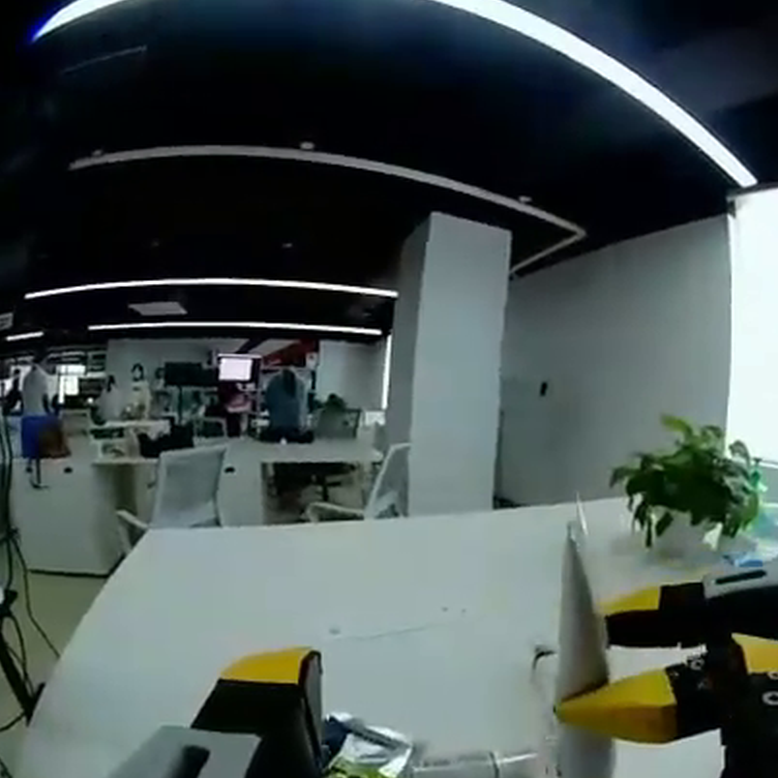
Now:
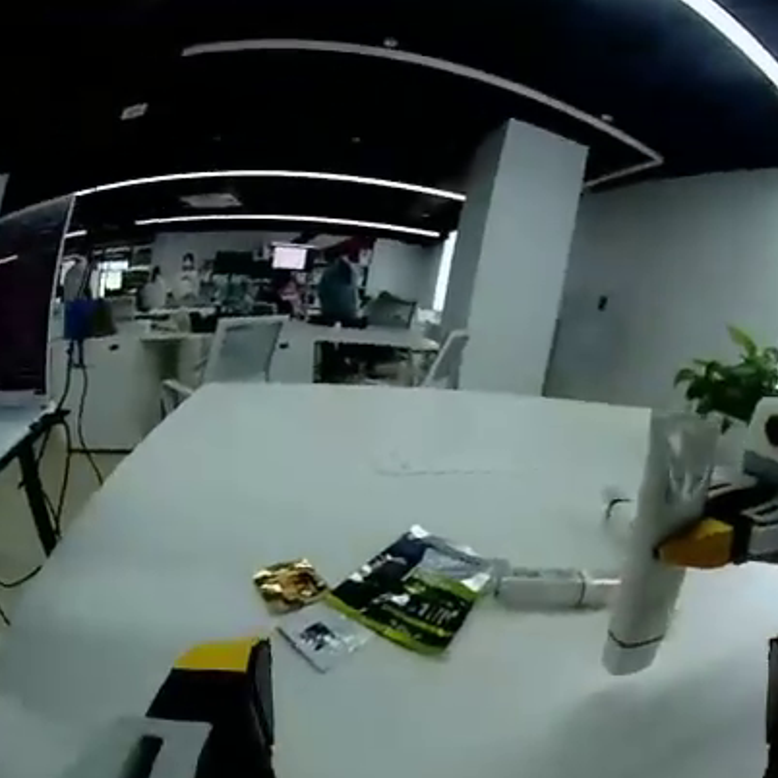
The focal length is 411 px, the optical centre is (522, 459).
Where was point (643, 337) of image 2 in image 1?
[587, 418]
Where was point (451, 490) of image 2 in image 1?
[376, 658]
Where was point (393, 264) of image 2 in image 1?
[340, 363]
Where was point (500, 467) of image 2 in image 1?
[428, 620]
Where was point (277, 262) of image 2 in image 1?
[224, 373]
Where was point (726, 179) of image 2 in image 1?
[650, 242]
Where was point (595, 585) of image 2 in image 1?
[507, 763]
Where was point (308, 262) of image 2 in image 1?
[254, 371]
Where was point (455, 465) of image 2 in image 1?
[382, 624]
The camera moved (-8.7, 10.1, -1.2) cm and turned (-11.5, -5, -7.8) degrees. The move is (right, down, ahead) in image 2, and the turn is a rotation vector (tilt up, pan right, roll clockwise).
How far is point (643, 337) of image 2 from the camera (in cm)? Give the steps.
In image 1: (587, 418)
Lens distortion: small
Without the rotation = (587, 418) rotated by (11.5, 5, 7.8) degrees = (639, 343)
Disparity in y = 343 - 337 = 6 px, too small to triangulate
Depth by eye ≈ 317.3 cm
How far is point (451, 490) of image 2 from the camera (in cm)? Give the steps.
In image 1: (376, 658)
Lens distortion: too large to triangulate
Depth by eye ≈ 57.2 cm
